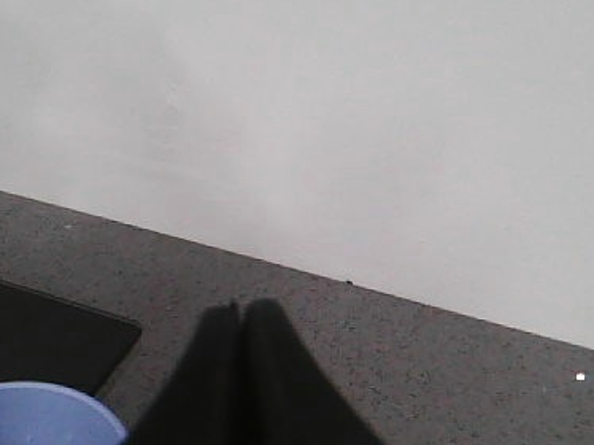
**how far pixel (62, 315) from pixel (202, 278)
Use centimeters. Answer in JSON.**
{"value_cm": 9.5}

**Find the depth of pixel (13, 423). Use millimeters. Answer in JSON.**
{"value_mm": 282}

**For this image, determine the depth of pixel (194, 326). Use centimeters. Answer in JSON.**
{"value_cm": 48.3}

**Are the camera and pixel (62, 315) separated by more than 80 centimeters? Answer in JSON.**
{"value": false}

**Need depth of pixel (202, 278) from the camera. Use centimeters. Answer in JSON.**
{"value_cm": 52.4}

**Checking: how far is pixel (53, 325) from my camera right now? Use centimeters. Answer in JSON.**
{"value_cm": 46.7}

